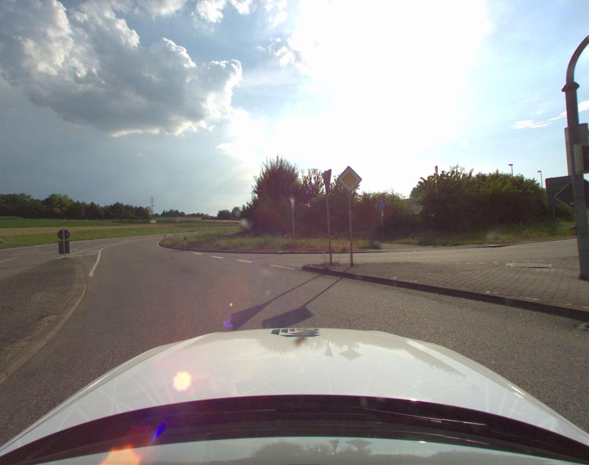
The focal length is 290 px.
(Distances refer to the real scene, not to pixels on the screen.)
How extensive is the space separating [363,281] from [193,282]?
15.6 feet

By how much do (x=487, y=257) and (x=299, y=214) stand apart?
18249 millimetres

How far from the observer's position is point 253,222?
3584 cm

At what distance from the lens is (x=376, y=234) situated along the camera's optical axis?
78.3 ft

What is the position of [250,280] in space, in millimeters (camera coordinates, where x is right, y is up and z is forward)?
(-1227, -1302, 8133)

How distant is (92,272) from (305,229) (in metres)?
18.5

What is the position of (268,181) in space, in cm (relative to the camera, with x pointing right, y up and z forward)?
(-321, 616, 3516)

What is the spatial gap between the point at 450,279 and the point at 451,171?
21.7 m

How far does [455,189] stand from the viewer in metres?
23.2

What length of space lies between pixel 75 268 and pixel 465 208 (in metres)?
25.4

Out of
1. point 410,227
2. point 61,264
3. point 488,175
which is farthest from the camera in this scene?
point 488,175

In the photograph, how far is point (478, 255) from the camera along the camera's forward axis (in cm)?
1154

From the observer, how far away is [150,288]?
7.87 meters

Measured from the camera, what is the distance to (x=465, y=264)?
9.16 metres

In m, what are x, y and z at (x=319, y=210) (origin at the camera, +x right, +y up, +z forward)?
(2.18, 1.91, 25.59)

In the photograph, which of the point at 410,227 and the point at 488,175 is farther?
the point at 488,175

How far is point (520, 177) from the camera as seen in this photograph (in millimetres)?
26731

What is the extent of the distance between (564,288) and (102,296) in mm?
9975

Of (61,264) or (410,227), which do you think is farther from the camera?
(410,227)

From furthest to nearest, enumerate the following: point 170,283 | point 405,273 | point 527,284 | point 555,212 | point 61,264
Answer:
point 555,212 → point 61,264 → point 170,283 → point 405,273 → point 527,284

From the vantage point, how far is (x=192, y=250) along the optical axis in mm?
20890

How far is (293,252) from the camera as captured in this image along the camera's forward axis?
53.0 ft
